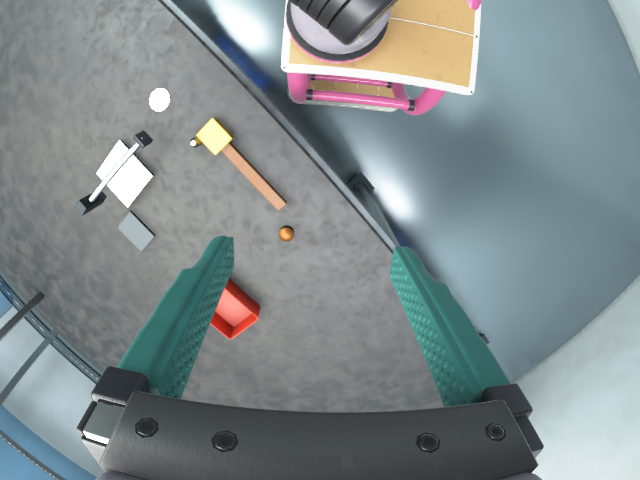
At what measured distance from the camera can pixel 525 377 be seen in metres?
2.282

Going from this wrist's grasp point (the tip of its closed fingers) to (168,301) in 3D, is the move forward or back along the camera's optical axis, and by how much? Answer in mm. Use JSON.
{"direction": "back", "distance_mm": 64}

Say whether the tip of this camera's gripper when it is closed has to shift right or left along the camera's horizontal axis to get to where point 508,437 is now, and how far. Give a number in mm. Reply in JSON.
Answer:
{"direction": "right", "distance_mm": 41}

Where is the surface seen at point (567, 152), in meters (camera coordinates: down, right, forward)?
(-0.528, 1.493, 1.566)

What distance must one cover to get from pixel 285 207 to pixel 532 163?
158.9cm

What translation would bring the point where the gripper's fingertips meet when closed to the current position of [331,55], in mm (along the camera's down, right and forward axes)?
(-324, 23, 339)

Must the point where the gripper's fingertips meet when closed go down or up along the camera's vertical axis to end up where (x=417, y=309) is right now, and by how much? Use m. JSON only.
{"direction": "down", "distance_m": 0.019}

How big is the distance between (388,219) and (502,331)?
1.278 m

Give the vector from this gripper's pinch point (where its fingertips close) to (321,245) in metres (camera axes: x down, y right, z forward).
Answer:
(0.005, 0.007, 0.638)

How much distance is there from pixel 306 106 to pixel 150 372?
1.579m

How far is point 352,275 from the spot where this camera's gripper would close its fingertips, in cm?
68.4

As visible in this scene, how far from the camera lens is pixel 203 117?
0.676m

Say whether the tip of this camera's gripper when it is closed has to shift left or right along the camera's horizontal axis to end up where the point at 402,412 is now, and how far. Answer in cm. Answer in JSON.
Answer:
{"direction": "right", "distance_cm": 2.0}

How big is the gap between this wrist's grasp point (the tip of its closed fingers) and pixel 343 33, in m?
0.315

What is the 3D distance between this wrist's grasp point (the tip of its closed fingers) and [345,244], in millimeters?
641

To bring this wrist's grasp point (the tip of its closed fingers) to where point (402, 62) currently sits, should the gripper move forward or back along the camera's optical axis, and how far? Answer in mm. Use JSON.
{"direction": "forward", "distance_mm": 377}

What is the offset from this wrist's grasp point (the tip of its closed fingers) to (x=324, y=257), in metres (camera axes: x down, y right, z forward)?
(0.035, 0.014, 0.652)

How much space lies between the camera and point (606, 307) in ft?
6.782

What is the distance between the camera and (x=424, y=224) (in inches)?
69.01

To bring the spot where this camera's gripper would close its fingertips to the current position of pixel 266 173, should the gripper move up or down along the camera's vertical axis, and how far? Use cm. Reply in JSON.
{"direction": "up", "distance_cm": 15.9}
